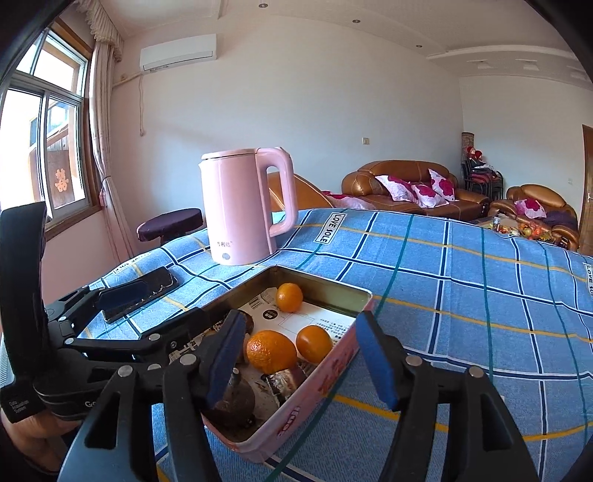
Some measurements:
what is distance of the surface at (120, 347) to the camera
Tell me briefly.
Close to 0.083 m.

how far away is the surface at (294, 388) from the camera in this shot
Tell me briefly.
Roughly 0.151 m from the viewpoint.

Tell me the distance from the viewpoint to the surface at (236, 303). Tell me briefly.
Around 0.272 m.

Distance of the surface at (416, 272) from the lens? Tell me briefly.
0.325 m.

Need depth of the surface at (420, 272) from the camera. Tell me briefly.
About 0.323 m from the camera.

From this vantage point, how far off is the surface at (308, 132)? Tell me briefly.
Around 2.226 m.

